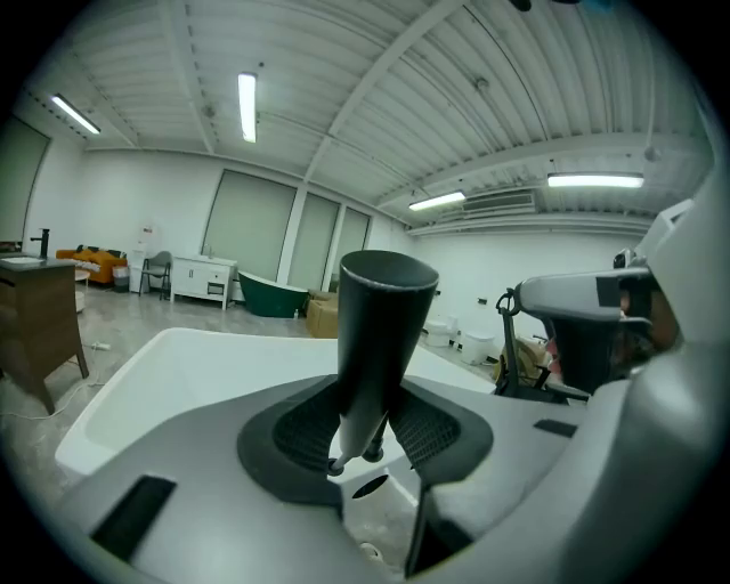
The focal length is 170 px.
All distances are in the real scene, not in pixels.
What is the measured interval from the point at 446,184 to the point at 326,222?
2.584m

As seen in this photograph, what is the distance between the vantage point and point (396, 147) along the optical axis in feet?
6.748

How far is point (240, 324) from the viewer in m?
2.161

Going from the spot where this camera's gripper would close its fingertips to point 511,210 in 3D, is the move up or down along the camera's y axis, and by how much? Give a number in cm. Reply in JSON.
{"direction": "up", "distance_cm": 144.0}

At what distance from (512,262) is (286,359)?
12.341 feet

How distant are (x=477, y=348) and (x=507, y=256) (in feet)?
6.105

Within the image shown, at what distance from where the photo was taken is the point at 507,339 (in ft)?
2.581

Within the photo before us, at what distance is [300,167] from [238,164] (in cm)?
127.7

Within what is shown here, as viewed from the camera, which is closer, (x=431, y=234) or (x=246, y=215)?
(x=246, y=215)

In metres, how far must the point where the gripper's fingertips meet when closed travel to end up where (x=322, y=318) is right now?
2.312

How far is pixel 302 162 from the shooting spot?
2.762 m

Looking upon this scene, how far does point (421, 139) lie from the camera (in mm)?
1784

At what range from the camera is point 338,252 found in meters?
3.964

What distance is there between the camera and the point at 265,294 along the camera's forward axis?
2.656m

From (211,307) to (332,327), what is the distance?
216.3cm

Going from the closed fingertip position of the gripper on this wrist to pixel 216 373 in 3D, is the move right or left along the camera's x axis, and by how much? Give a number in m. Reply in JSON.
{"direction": "left", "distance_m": 0.577}

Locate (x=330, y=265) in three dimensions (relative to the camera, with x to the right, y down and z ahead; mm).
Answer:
(-753, -609, 3826)

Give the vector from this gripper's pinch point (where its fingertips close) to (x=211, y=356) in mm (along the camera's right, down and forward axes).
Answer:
(-677, 231, 480)

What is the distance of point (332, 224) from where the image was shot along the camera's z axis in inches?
148.79

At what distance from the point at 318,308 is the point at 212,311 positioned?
5.830 feet

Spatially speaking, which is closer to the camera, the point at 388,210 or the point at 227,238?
the point at 227,238

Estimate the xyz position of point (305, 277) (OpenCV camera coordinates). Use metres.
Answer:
(-1.286, -0.317, 3.681)

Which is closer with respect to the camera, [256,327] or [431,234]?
[256,327]

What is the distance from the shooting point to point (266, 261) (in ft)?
10.567

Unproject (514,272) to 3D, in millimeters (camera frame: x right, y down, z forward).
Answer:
(2789, -371, 2575)
